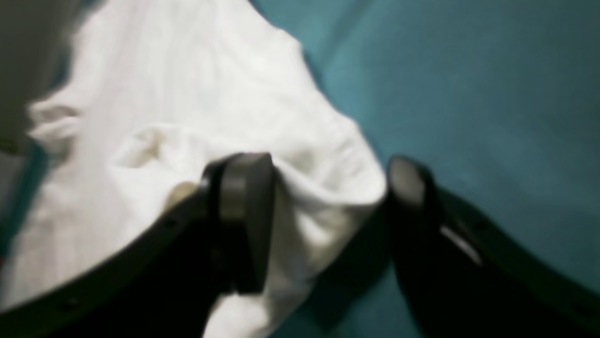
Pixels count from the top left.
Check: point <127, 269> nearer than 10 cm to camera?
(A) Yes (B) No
A
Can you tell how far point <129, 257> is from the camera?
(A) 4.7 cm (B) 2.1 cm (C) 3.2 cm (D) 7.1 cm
D
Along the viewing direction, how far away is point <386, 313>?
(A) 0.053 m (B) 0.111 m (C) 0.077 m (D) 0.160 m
B
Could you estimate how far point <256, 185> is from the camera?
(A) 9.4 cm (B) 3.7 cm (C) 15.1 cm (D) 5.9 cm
A
